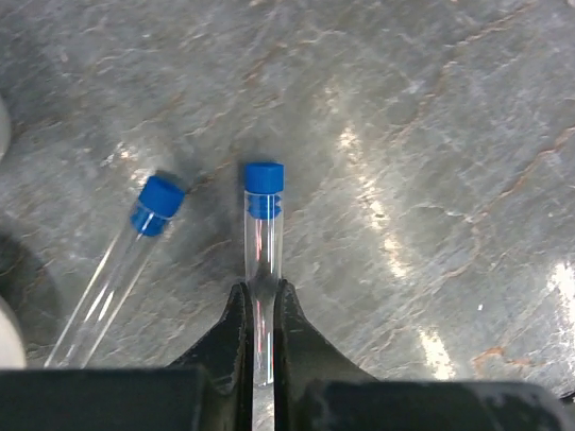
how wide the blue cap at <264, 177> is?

0.5 inches

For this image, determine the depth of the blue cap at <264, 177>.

5.1 inches

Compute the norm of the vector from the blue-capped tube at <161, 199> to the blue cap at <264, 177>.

1.3 inches

